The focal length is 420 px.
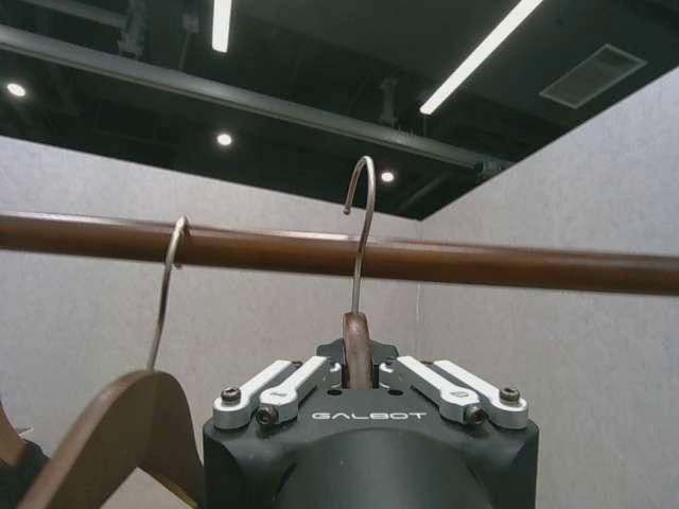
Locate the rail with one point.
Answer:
(529,266)

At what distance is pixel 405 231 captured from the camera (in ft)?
7.329

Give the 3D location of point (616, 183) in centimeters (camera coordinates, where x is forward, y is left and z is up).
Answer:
(121.2, -83.3, 21.7)

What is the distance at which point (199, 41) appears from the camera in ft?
11.482

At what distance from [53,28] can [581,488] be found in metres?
4.682

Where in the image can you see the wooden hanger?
(358, 345)

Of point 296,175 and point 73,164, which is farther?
point 296,175

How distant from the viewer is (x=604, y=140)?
1.283m

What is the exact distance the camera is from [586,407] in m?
1.083

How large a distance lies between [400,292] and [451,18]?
215.8 centimetres

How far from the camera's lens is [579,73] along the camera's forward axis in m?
3.614

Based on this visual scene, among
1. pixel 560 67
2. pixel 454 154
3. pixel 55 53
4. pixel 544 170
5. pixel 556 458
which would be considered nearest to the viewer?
pixel 556 458

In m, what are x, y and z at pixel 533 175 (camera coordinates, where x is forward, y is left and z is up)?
(1.564, -0.753, 0.312)

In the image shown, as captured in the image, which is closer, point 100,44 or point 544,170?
point 544,170

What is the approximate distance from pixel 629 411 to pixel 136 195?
1.906 m

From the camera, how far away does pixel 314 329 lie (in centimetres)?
203.3

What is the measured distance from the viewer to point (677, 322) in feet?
3.055

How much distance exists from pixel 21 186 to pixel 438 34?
9.664 ft

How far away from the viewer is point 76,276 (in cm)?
171.6
